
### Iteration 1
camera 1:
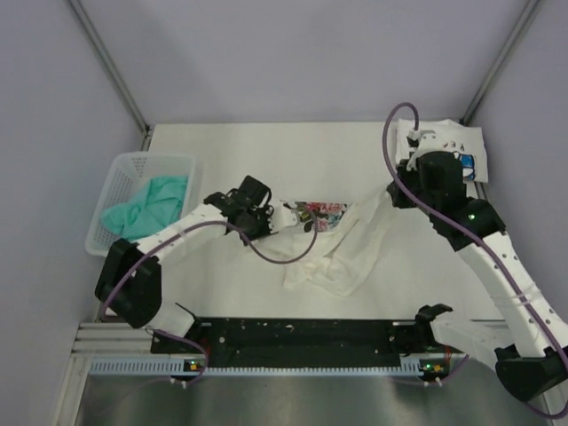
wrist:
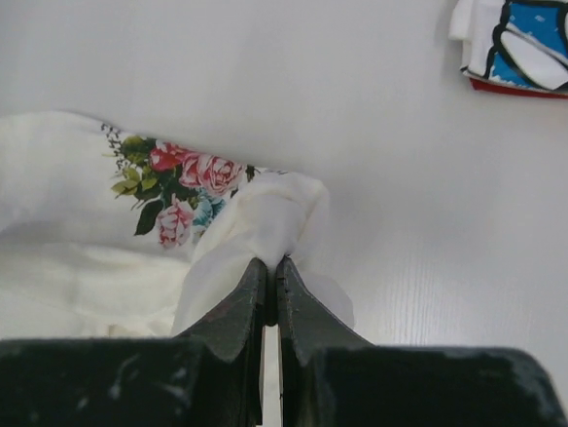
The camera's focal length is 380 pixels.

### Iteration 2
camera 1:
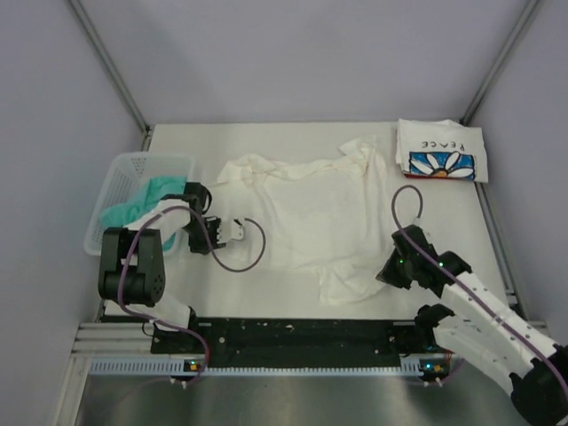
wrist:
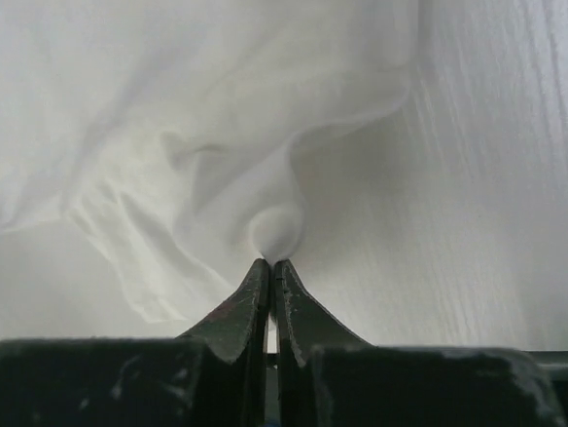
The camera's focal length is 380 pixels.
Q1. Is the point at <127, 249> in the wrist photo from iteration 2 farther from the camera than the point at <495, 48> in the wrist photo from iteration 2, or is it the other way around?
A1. The point at <127, 249> in the wrist photo from iteration 2, it's more distant.

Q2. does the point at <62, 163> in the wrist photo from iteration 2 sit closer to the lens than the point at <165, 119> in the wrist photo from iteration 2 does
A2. Nope

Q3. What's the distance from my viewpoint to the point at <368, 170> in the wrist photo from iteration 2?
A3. It's 0.164 m away.

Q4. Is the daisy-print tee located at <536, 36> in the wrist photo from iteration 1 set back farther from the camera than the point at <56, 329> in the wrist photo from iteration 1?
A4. Nope

